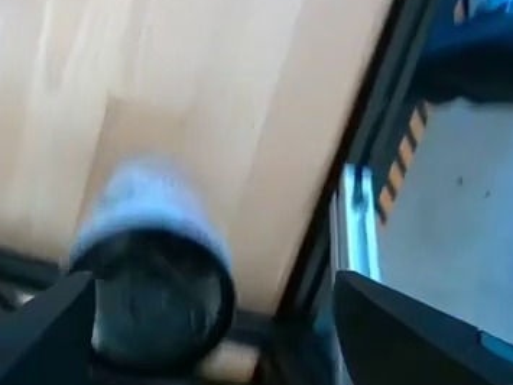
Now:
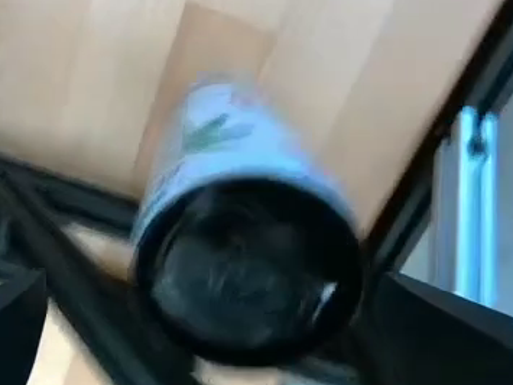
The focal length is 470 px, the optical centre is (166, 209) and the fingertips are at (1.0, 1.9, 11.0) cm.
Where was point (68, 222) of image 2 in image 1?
[14, 290]
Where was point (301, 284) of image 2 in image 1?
[192, 305]
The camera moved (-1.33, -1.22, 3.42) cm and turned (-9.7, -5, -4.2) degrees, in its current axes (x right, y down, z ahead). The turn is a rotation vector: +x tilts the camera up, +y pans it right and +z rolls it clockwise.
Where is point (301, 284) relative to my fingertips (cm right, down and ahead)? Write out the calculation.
Same point in image 1: (192, 305)
Lens distortion: small
Without the rotation = (192, 305) rotated by (9.7, 5, 4.2) degrees = (228, 228)
Disparity in x = 228 - 301 = -73 px
Pixels from centre = 228 - 166 = 62 px
Depth = (focal length * move right - pixels from centre * move ahead) / disparity = (470 * (-1.33) - 62 * 3.42) / (-73) = (-625.1 - 212.04) / (-73) = -837.14 / (-73) = 11.5 cm
Right of the camera = (x - centre x) * depth / focal length = (301 - 166) * 11.5 / 470 = 3.3 cm
Down from the camera = (y - centre y) * depth / focal length = (284 - 209) * 11.5 / 470 = 1.8 cm
From the fingertips = (right, down, depth) - fingertips = (3.3, 1.8, 11.5) - (1.0, 1.9, 11.0) = (2.3, -0.1, 0.5) cm
Between the fingers? maybe
